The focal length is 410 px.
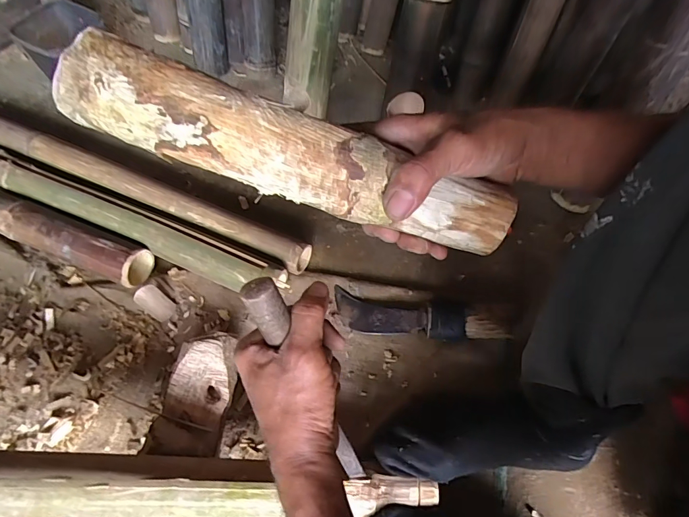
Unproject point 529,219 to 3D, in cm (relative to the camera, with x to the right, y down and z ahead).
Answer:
(29.0, -6.0, 63.8)

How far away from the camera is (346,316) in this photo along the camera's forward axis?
559 millimetres

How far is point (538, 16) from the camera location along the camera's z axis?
58.9 centimetres

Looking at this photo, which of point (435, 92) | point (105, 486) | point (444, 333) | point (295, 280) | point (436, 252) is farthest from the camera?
point (435, 92)

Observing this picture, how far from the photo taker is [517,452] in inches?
16.35

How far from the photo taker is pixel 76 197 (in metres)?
0.570

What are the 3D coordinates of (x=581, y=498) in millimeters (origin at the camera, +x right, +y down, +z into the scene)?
(270, 273, 463)

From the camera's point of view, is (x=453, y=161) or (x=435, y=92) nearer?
(x=453, y=161)

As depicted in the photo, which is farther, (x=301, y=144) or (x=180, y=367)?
(x=180, y=367)

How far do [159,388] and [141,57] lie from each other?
395 millimetres

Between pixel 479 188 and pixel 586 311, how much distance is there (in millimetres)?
126

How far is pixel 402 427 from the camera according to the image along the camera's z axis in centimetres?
43.9

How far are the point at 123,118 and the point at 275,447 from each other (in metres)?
0.233

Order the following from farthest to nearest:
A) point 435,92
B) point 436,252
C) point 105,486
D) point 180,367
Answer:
point 435,92, point 180,367, point 105,486, point 436,252

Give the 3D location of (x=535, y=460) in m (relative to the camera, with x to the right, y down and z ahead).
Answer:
(0.199, 0.211, 0.424)

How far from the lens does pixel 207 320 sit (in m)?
0.546

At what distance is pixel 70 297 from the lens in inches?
21.21

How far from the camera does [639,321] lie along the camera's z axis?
0.265 metres

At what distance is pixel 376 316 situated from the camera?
21.73 inches

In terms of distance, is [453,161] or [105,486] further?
[105,486]

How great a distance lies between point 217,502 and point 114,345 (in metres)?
0.253

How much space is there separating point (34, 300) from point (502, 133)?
599 millimetres

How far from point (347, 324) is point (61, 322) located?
1.215 ft
